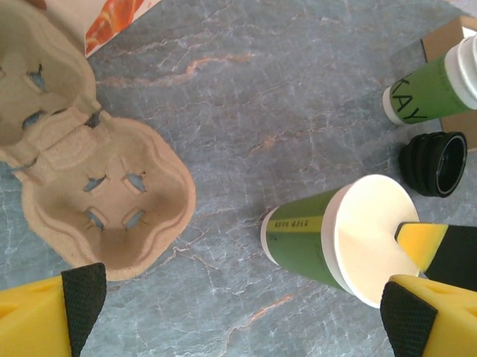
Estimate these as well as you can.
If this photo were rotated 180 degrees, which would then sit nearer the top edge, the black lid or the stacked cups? the black lid
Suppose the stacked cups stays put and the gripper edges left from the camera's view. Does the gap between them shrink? no
